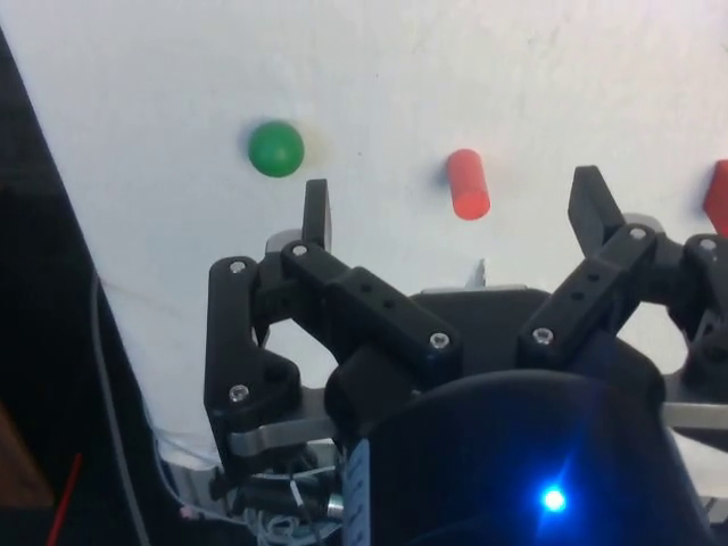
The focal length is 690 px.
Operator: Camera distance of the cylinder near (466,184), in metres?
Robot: About 0.539 m from the camera.
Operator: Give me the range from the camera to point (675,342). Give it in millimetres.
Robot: Point (675,342) sits about 732 mm away.
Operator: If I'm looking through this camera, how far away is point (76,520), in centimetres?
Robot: Roughly 104.4 cm from the viewpoint.
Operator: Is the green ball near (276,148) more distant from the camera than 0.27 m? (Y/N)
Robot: Y
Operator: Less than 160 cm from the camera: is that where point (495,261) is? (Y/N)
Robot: Y
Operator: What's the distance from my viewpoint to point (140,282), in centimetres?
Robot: Close to 69.4 cm.
